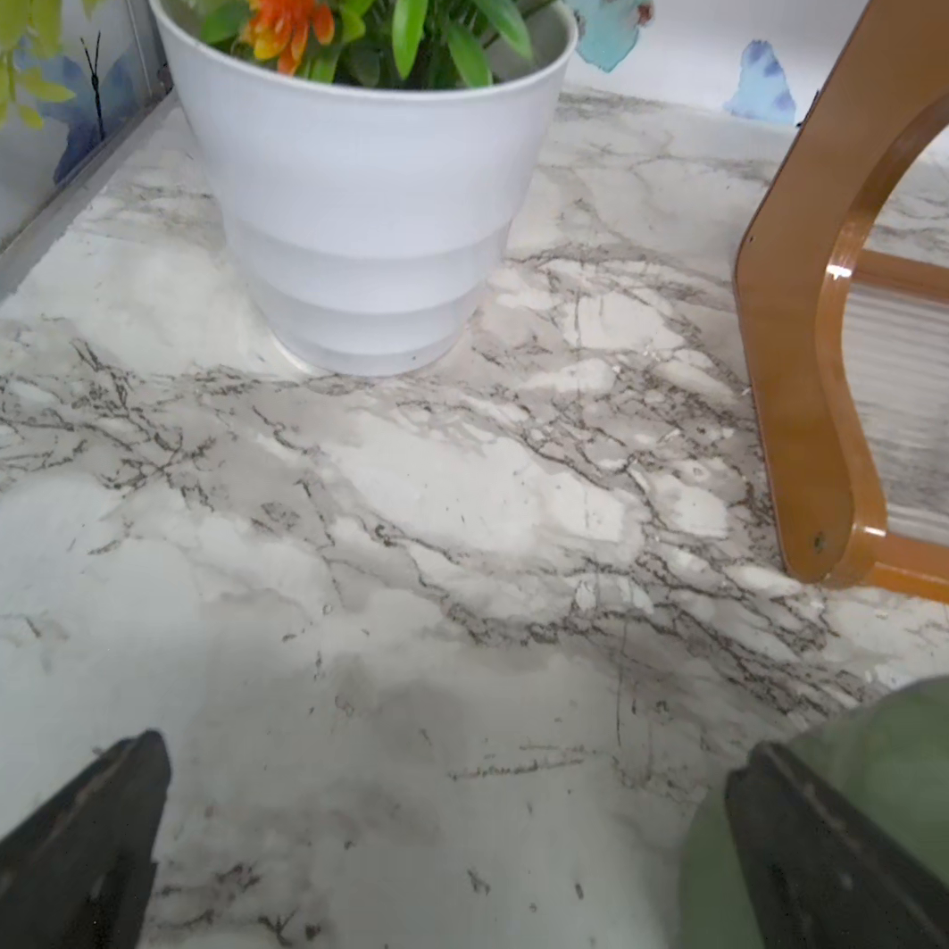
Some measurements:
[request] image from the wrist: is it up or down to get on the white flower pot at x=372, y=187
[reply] Shift up.
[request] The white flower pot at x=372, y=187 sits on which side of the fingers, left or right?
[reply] For the white flower pot at x=372, y=187, it's left.
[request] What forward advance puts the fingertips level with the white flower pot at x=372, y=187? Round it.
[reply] That'd be 5 in.
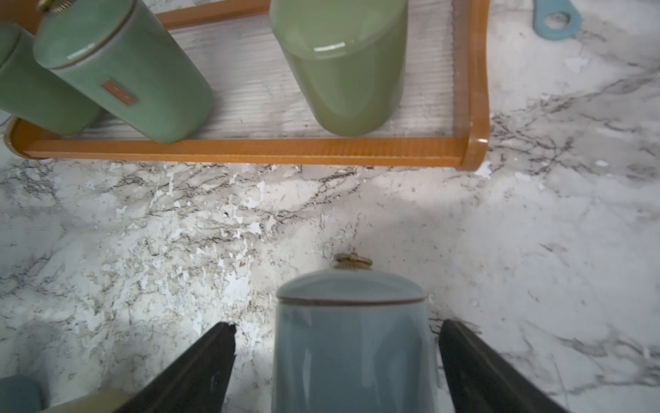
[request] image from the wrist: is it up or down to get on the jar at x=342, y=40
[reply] Shift up.
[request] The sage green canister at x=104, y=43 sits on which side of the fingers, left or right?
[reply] For the sage green canister at x=104, y=43, it's left.
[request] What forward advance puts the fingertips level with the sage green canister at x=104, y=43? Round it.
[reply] That'd be 4 in.
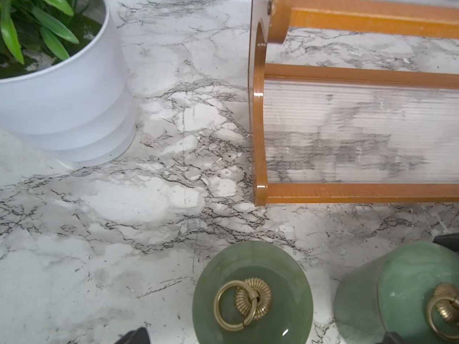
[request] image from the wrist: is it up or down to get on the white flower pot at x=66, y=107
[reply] Shift up.
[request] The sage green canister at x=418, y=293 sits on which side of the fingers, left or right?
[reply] For the sage green canister at x=418, y=293, it's right.
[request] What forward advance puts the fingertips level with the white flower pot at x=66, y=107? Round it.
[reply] That'd be 5 in.
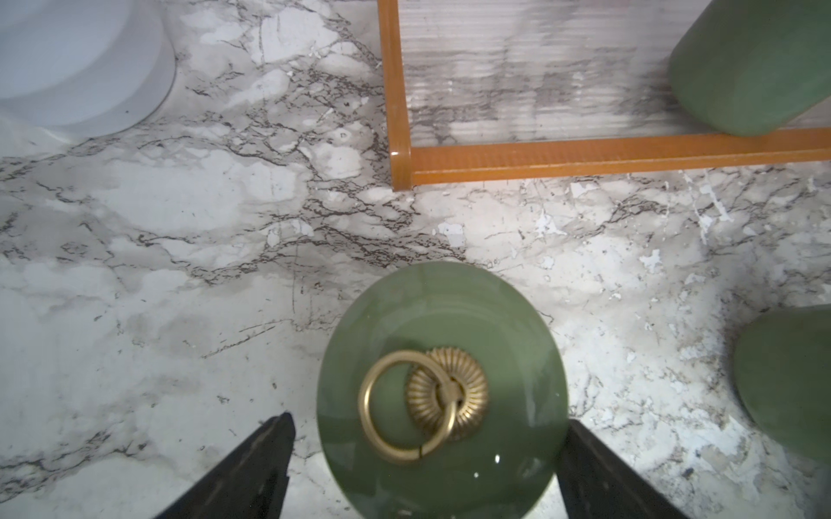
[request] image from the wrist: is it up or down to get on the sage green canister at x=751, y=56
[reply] Shift up.
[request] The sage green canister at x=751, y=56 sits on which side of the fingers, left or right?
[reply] For the sage green canister at x=751, y=56, it's right.
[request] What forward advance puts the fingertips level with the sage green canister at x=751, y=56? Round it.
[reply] That'd be 4 in.
